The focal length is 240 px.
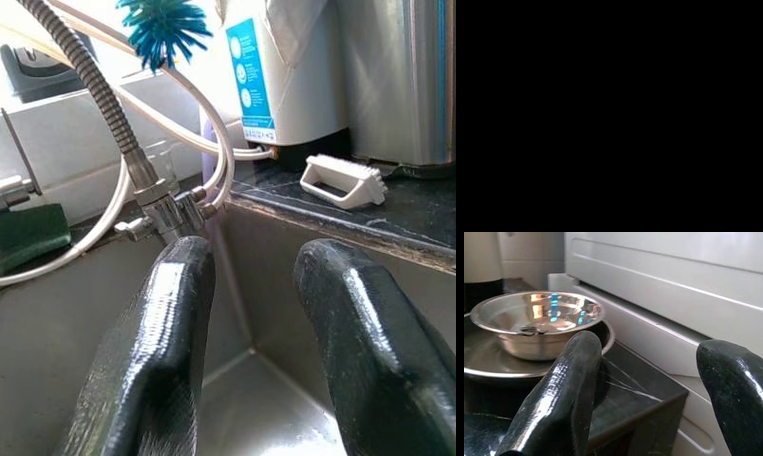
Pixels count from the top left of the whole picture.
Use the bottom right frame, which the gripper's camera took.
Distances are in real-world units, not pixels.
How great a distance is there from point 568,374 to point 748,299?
22.2cm

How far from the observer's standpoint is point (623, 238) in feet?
1.160

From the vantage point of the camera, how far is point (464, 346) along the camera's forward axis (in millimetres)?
253

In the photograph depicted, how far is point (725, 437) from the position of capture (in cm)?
7.2

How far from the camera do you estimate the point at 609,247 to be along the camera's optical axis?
384mm

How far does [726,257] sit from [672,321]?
0.115 meters

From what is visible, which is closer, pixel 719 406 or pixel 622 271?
pixel 719 406

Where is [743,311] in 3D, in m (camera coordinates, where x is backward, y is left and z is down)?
(-0.229, -0.134, -0.033)

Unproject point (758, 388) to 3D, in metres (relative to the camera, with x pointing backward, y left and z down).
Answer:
(-0.061, -0.040, 0.012)

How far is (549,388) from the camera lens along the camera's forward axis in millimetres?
62

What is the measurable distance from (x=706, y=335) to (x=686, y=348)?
0.114ft

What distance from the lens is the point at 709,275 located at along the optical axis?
0.828 feet

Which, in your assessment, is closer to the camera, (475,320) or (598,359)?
(598,359)

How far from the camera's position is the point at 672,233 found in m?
0.281

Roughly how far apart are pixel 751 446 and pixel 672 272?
0.264 meters

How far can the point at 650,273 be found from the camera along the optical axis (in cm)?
32.4

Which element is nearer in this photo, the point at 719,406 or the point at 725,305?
the point at 719,406

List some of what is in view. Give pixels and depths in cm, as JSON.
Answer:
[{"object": "white appliance", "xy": [695, 279], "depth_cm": 26.8}, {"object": "steel bowl", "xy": [538, 323], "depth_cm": 30.4}]
